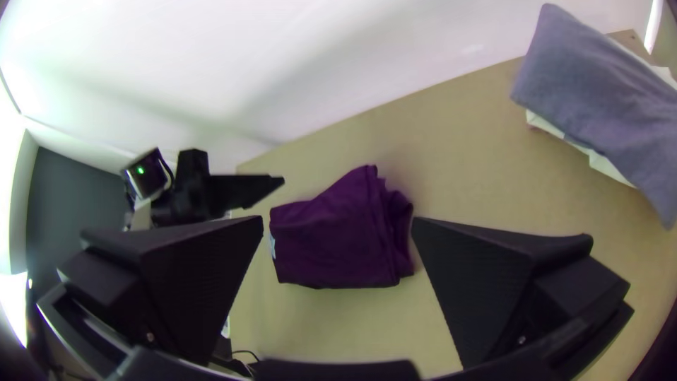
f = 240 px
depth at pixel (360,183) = 16.0in.
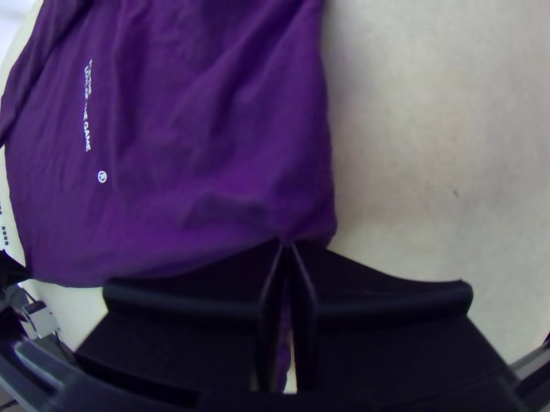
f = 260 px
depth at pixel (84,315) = 10.7in.
